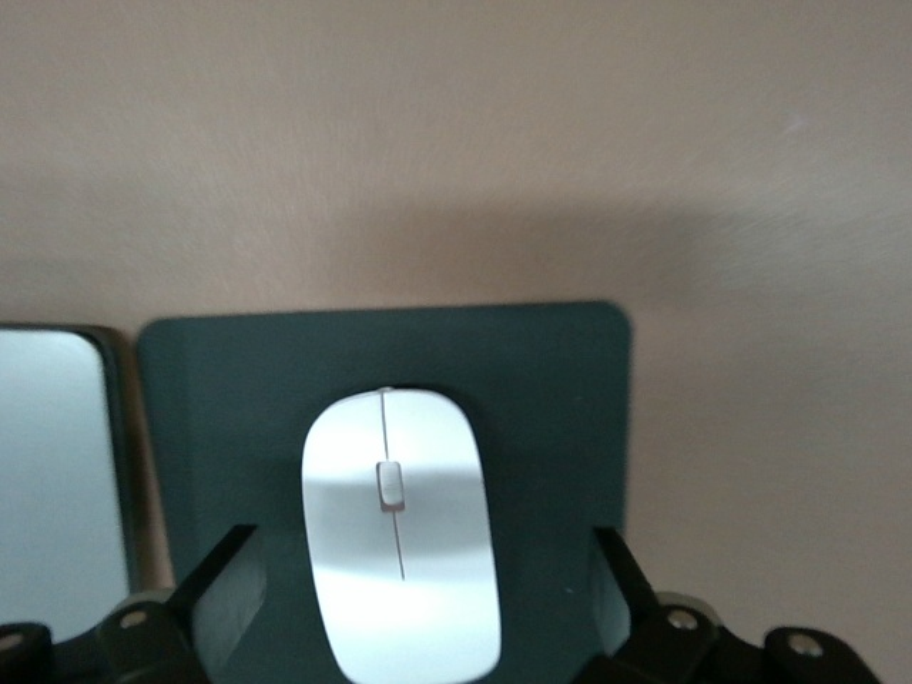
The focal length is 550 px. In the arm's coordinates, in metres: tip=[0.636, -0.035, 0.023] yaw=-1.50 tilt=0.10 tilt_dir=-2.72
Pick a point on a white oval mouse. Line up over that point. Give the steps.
White oval mouse: pixel (402, 535)
Spot straight below the gripper: (426, 536)
Error right in the picture ≈ -0.008 m
Error up in the picture ≈ 0.002 m
Picture right, in the arm's axes = (cos(yaw), sin(yaw)) = (cos(-1.50), sin(-1.50)) = (0.071, -0.997)
Picture up, in the arm's axes = (-sin(yaw), cos(yaw)) = (0.997, 0.071)
Move = error right × picture right + error up × picture up = -0.008 × (0.071, -0.997) + 0.002 × (0.997, 0.071) = (0.001, 0.008) m
Goal = tip + move = (0.636, -0.035) + (0.001, 0.008) = (0.637, -0.027) m
Distance to move = √(0.001² + 0.008²) = 0.008 m
Lined up before the move (within 0.02 m)? 0.008 < 0.02, so yes
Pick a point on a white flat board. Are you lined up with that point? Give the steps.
White flat board: pixel (50, 456)
Spot straight below the gripper: (426, 536)
Error right in the picture ≈ -0.116 m
Error up in the picture ≈ 0.029 m
Picture right, in the arm's axes = (cos(yaw), sin(yaw)) = (cos(-1.50), sin(-1.50)) = (0.071, -0.997)
Picture up, in the arm's axes = (-sin(yaw), cos(yaw)) = (0.997, 0.071)
Move = error right × picture right + error up × picture up = -0.116 × (0.071, -0.997) + 0.029 × (0.997, 0.071) = (0.021, 0.118) m
Goal = tip + move = (0.636, -0.035) + (0.021, 0.118) = (0.657, 0.083) m
Distance to move = √(0.021² + 0.118²) = 0.120 m
Lined up (within 0.02 m)? 0.120 ≥ 0.02, so no
